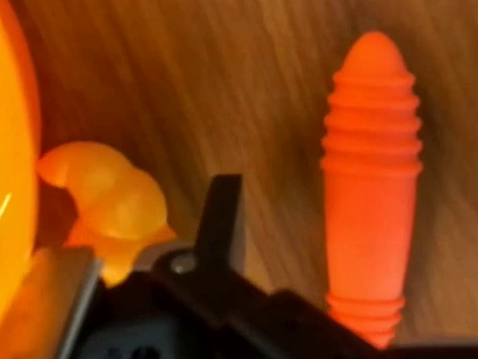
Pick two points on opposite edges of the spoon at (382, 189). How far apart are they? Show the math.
Actual size ≈ 2.2 cm
Opposite edges: (324, 189), (415, 189)
Size in the image = 415 − 324 = 91 px
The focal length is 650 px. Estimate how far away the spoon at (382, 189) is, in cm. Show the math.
Distance from the camera = focal length × actual size / size in the image = 650 × 2.2 / 91 = 15.7 cm
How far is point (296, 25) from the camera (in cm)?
16.7
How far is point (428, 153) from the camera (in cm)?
17.3
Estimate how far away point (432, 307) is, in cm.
18.3
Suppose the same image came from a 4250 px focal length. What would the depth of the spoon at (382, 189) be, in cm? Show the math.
Distance from the camera = focal length × actual size / size in the image = 4250 × 2.2 / 91 = 102.7 cm
